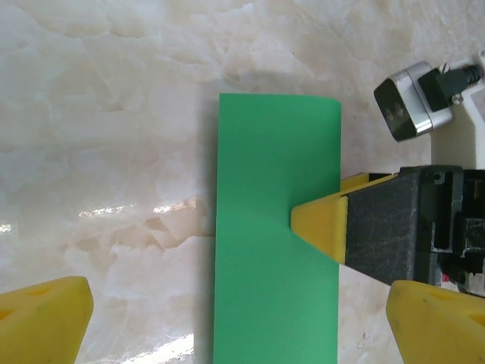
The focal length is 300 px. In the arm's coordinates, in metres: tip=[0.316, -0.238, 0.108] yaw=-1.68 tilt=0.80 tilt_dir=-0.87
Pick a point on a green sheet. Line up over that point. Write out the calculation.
Green sheet: pixel (276, 297)
Spot straight below the gripper: (143, 256)
Gap right in the picture: about 0.071 m
Gap up in the picture: about -0.025 m
Picture right, in the arm's axes = (cos(yaw), sin(yaw)) = (cos(-1.68), sin(-1.68)) = (-0.109, -0.994)
Picture up, in the arm's axes = (-sin(yaw), cos(yaw)) = (0.994, -0.109)
Move = gap right * picture right + gap up * picture up = 0.071 * (-0.109, -0.994) + (-0.025) * (0.994, -0.109) = (-0.033, -0.068) m
Target = tip + move = (0.316, -0.238) + (-0.033, -0.068) = (0.283, -0.306) m
Length of the move = sqrt((-0.033)^2 + (-0.068)^2) = 0.076 m
Already lined up (within 0.02 m)? 0.076 >= 0.02, so no
